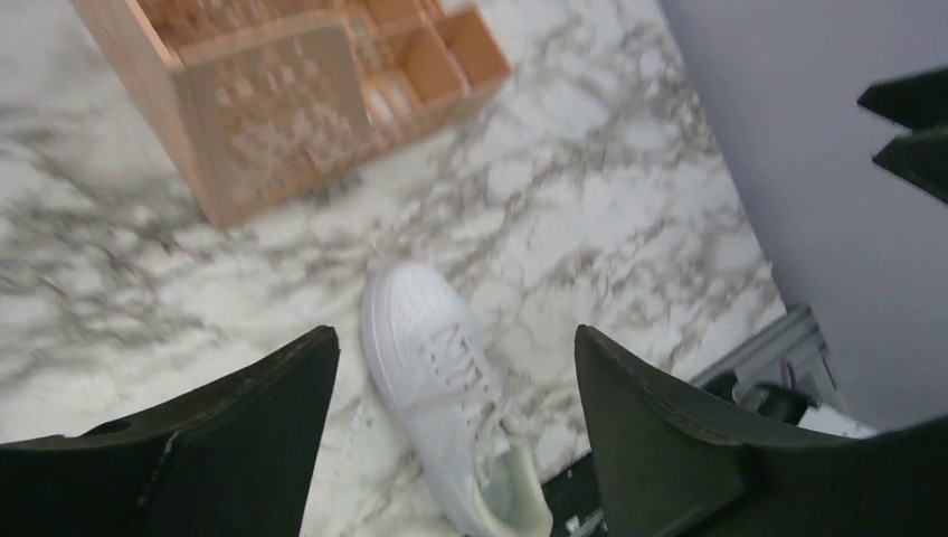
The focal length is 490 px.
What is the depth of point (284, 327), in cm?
45.1
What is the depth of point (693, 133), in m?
0.734
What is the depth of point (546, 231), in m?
0.590
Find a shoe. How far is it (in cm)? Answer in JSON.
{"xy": [436, 379], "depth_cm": 42.5}
